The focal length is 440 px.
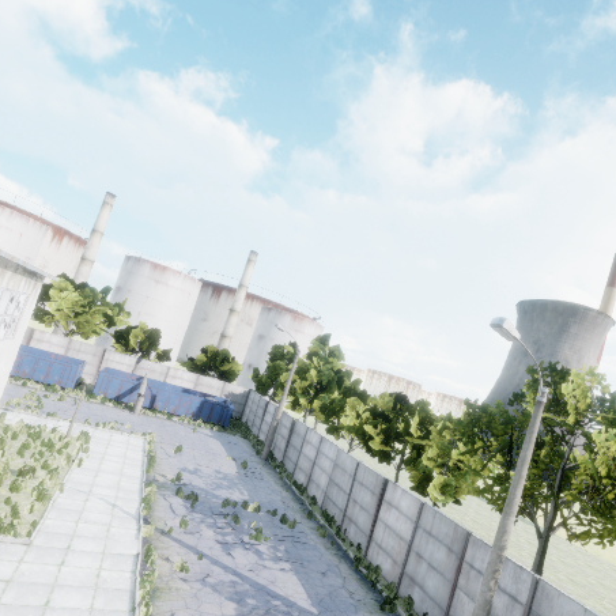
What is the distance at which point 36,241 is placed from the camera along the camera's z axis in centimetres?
7451

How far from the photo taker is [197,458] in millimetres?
27830

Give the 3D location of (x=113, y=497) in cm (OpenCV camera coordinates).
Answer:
(-806, 803, 1823)

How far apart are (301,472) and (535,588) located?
1931 centimetres

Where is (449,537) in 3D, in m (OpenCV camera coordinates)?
(5.15, 8.44, 14.58)

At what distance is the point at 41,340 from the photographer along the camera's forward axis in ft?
142

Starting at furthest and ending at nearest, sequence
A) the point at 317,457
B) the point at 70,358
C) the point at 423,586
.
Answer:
1. the point at 70,358
2. the point at 317,457
3. the point at 423,586

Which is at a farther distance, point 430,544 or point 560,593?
point 430,544

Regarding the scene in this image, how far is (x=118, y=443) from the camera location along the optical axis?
26.3 meters

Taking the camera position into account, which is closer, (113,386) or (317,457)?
(317,457)

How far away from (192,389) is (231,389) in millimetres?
4134

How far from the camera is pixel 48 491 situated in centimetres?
1712

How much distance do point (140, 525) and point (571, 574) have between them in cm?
2659

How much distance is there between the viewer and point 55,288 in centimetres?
4552

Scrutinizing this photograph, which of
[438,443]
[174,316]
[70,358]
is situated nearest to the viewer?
[438,443]

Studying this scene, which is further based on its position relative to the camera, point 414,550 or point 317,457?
point 317,457

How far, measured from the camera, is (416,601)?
1485cm

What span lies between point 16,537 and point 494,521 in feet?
113

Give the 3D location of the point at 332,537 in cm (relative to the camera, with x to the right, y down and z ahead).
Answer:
(121, 1139, 2018)

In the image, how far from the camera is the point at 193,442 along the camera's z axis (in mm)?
31994

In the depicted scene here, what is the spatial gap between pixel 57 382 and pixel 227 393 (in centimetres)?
1643

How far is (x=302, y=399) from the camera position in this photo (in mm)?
37451

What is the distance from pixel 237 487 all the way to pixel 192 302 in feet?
195
